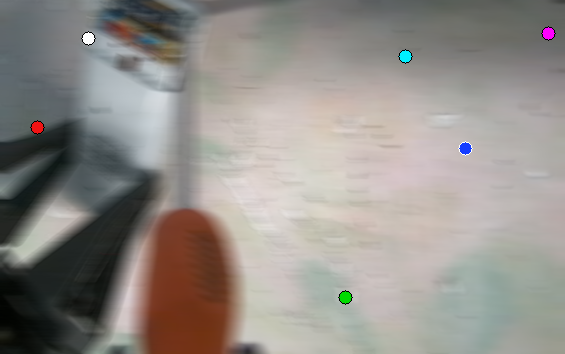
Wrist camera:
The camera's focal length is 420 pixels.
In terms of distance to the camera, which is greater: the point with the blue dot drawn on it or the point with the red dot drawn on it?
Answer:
The point with the red dot drawn on it
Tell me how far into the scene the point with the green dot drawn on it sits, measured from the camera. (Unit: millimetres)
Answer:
208 millimeters
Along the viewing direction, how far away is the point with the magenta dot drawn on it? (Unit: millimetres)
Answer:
147 millimeters
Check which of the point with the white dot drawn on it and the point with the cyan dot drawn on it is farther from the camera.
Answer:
The point with the white dot drawn on it
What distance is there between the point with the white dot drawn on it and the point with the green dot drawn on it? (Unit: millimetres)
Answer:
173 millimeters
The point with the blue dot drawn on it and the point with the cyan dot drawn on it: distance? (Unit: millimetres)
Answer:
36 millimeters
